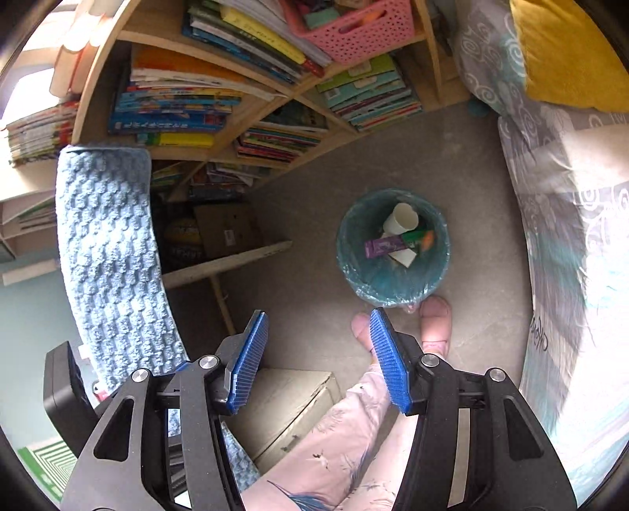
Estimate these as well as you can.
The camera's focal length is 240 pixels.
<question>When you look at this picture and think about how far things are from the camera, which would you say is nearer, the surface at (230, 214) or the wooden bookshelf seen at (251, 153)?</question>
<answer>The wooden bookshelf seen at (251, 153) is the nearer one.</answer>
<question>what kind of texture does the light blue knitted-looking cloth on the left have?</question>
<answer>chunky and bumpy</answer>
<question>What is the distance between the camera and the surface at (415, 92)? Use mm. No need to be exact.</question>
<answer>It's 511 millimeters away.</answer>
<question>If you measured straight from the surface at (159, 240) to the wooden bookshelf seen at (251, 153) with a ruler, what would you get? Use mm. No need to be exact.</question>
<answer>Straight line: 422 millimeters.</answer>
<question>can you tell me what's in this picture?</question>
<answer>a view down past two black grippers with blue pads at a lined trash bin on a grey floor, with wooden shelves of books, a light blue cloth, a bed and someone's legs in pink pants around it.</answer>
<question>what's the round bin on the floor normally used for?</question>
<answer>holding trash</answer>
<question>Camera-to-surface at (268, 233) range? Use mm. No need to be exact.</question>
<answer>Around 974 millimeters.</answer>
